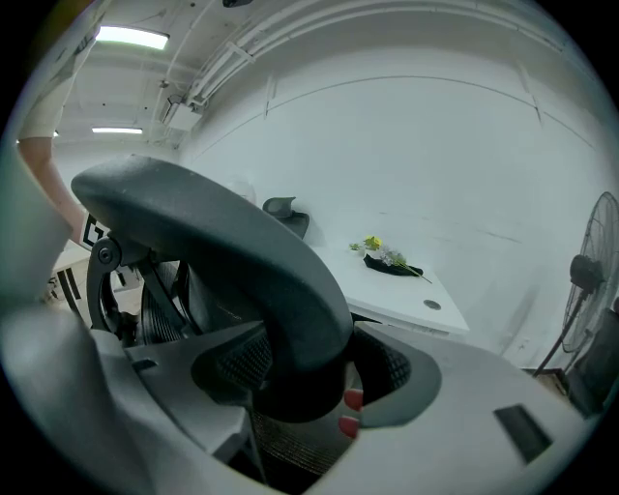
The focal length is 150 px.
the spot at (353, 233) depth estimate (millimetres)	1064
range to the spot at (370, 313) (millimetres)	480
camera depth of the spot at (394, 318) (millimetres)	430
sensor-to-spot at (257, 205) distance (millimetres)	1573
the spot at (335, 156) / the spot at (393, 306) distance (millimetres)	1111
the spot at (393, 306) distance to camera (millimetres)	455
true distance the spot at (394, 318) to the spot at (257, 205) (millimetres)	1609
